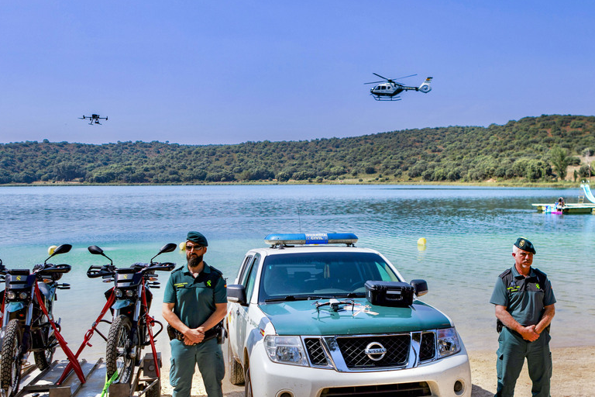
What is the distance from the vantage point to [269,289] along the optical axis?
5872 mm

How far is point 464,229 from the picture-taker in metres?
34.1

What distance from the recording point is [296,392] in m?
4.42

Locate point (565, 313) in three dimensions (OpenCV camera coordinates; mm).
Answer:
(5478, 2348, 11562)

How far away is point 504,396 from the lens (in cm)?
532

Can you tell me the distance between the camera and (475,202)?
66.2 meters

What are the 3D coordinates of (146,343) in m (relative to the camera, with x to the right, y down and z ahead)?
(-1.63, 1.57, 6.23)

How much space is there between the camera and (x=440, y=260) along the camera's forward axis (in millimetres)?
20438

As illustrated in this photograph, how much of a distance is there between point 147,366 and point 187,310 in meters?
1.28

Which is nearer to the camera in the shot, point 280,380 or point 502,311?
point 280,380

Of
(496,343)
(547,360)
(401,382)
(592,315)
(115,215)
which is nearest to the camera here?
(401,382)

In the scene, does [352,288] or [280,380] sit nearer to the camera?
[280,380]

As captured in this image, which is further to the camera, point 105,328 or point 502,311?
point 105,328

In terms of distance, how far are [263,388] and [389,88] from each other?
6289 centimetres

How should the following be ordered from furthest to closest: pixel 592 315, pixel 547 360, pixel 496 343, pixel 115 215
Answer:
pixel 115 215, pixel 592 315, pixel 496 343, pixel 547 360

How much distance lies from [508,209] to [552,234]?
23.1m

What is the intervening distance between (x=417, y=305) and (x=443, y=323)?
23.5 inches

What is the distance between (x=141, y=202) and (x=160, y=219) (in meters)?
29.9

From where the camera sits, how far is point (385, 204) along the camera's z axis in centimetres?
6676

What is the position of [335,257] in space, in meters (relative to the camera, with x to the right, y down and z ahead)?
(0.41, 0.64, 6.25)

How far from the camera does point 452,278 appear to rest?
16.2 m

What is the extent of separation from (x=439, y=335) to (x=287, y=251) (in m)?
1.99

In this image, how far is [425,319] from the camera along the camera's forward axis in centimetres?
491
